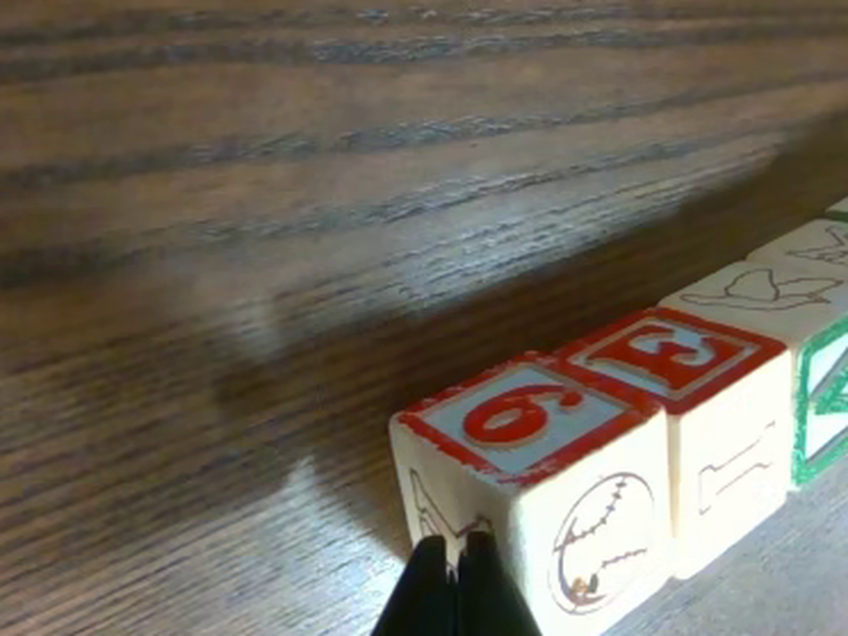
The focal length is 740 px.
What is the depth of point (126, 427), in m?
0.089
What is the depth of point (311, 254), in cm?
9.9
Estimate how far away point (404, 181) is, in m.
0.105
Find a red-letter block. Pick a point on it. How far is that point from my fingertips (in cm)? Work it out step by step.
Where the fingertips would meet: at (455, 573), depth ≈ 9.5 cm
Red-letter block: at (530, 450), depth ≈ 9.8 cm
Ahead = object depth - fingertip depth = 9.8 - 9.5 = 0.3 cm
Right of the fingertips ≈ 1.0 cm
Down from the fingertips ≈ -1.5 cm
Straight-line distance = sqrt(ahead^2 + right^2 + down^2) = sqrt(0.3^2 + 1.0^2 + (-1.5)^2) = 1.8 cm
